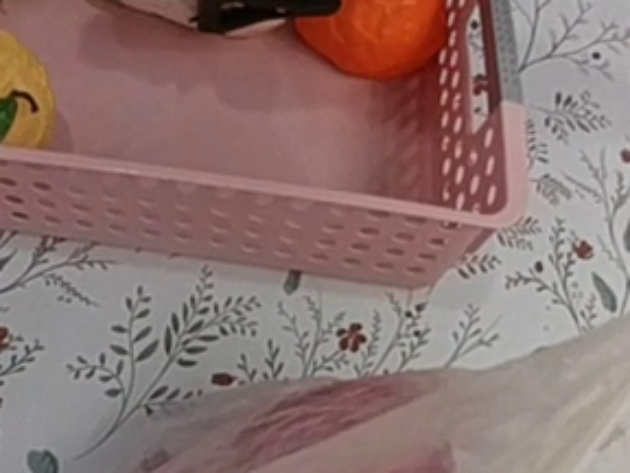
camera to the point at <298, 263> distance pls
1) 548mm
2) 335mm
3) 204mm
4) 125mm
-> 2) 335mm
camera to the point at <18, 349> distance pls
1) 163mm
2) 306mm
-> 2) 306mm
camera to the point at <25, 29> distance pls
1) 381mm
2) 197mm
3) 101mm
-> 1) 381mm
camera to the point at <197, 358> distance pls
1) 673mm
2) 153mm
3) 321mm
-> 3) 321mm
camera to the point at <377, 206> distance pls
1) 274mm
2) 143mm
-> 1) 274mm
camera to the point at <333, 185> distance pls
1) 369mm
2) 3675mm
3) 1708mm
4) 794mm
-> 1) 369mm
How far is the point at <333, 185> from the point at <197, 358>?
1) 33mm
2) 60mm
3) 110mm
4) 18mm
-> 3) 110mm
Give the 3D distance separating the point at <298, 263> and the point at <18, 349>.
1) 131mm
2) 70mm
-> 1) 131mm
